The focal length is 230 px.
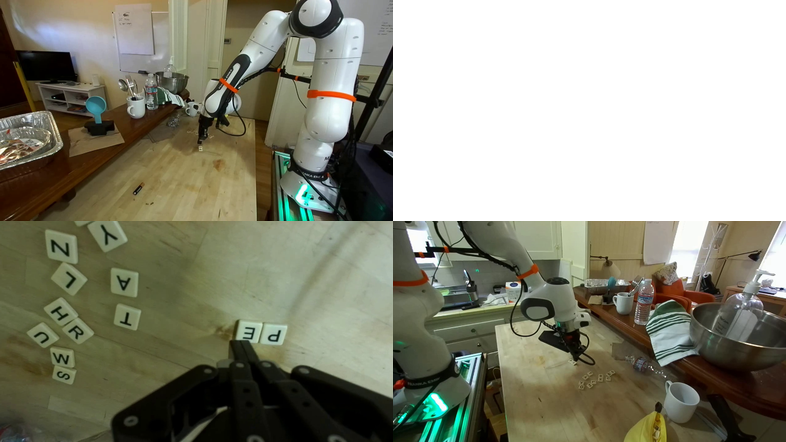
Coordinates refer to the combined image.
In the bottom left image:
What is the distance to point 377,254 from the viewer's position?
0.152 m

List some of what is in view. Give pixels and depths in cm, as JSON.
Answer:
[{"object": "M-or-W tile", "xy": [62, 357], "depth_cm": 20.3}, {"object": "N-or-Z tile", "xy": [62, 246], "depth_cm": 15.3}, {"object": "desk", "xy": [195, 285], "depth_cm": 16.8}]

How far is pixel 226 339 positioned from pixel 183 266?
0.069 meters

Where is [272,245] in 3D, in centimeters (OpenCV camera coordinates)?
(5.1, -5.7, 15.1)

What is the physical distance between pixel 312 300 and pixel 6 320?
245mm

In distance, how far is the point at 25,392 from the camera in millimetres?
236

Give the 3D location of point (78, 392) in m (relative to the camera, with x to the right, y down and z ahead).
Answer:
(-0.120, 0.062, 0.232)

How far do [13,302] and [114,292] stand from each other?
85mm

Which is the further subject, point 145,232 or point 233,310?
point 233,310

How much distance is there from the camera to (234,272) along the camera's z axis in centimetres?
16.2

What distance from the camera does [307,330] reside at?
0.184 metres

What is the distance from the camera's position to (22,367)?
0.714 feet

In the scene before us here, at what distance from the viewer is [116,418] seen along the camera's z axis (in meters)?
0.087

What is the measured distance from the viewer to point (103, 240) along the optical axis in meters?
0.150

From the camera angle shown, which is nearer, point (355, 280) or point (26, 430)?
point (355, 280)

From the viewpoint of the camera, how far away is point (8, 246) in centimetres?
15.9

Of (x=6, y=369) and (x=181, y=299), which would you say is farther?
(x=6, y=369)
